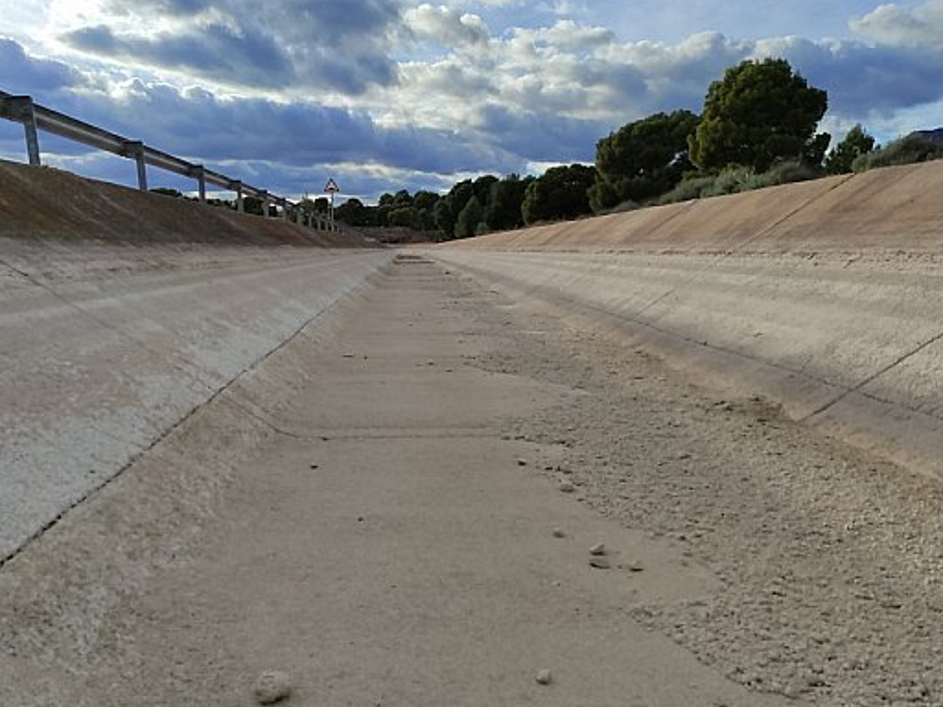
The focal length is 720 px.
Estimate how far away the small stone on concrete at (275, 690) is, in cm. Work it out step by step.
Endpoints: (252, 688), (294, 688)
Real size ≈ 11.5 cm
Apparent size = 294 − 252 = 42 px
Depth = focal length × real size ÷ apparent size = 720 × 11.5 ÷ 42 = 197.1 cm
